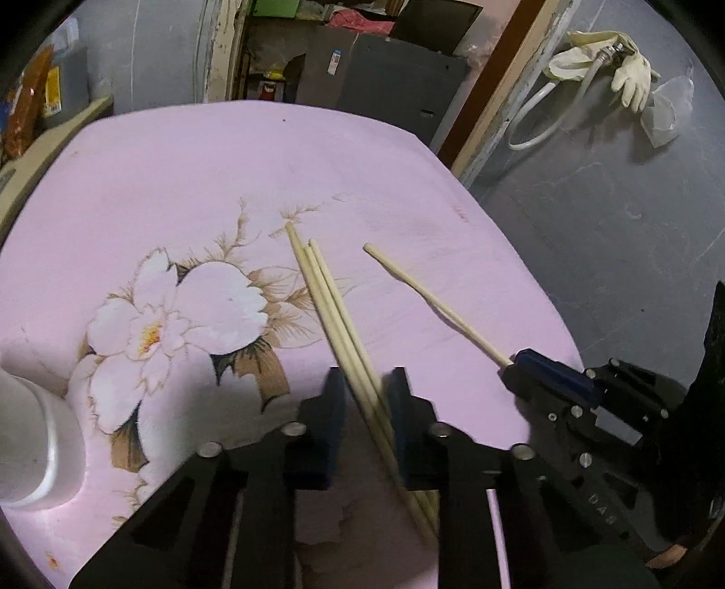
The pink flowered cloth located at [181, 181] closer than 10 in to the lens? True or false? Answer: True
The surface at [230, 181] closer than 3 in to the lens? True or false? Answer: False
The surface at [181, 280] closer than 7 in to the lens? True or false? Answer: True
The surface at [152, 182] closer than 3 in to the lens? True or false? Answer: False
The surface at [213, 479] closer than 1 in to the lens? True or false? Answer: False
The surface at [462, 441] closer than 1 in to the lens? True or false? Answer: False
